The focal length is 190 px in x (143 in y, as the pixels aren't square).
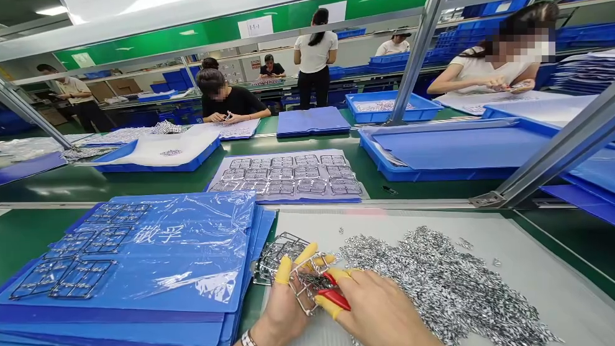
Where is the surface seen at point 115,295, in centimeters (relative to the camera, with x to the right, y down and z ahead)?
(-35.0, 30.2, 28.2)

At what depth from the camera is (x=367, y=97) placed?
1.547m

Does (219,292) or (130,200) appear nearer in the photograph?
(219,292)

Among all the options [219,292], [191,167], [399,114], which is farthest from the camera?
[399,114]

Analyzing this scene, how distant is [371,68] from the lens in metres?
2.779

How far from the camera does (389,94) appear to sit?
1.651 meters

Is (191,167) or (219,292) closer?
(219,292)

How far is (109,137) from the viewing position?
1199 mm

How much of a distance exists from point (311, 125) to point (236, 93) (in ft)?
2.060

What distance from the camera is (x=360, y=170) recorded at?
78.7 centimetres

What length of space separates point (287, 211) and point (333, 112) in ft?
3.148

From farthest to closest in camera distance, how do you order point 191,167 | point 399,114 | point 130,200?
1. point 399,114
2. point 191,167
3. point 130,200

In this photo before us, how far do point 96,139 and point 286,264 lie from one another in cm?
190.6

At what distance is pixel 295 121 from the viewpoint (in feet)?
3.795

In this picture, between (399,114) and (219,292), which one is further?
(399,114)

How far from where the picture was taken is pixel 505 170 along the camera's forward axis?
66.5 centimetres

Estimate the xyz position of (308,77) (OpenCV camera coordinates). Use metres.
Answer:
(-0.009, -1.506, 2.361)

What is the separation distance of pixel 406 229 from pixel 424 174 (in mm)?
232

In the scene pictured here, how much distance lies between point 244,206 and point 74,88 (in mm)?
3937

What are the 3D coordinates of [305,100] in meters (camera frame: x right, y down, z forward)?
(-0.054, -1.269, 2.606)

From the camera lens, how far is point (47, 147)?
3.421 ft

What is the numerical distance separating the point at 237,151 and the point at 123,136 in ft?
8.030

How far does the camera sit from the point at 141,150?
0.873m
